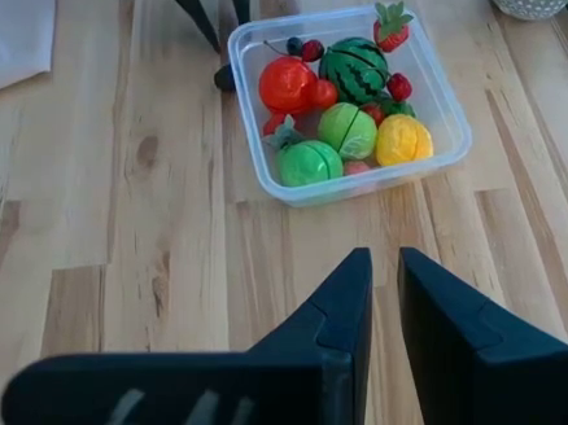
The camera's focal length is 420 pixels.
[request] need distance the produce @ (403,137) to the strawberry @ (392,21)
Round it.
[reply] About 11 cm.
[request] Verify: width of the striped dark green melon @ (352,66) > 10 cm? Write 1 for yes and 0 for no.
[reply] 0
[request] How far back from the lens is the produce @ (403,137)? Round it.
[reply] About 37 cm.
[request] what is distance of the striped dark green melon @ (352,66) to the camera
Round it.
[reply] About 38 cm.
